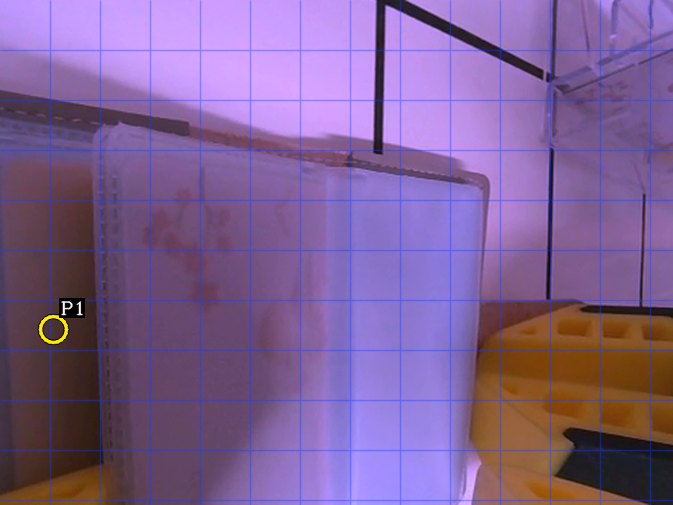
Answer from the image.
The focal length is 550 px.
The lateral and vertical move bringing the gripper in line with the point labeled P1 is 4.3 cm left and 2.6 cm up.
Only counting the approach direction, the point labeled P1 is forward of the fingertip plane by 1.0 cm.
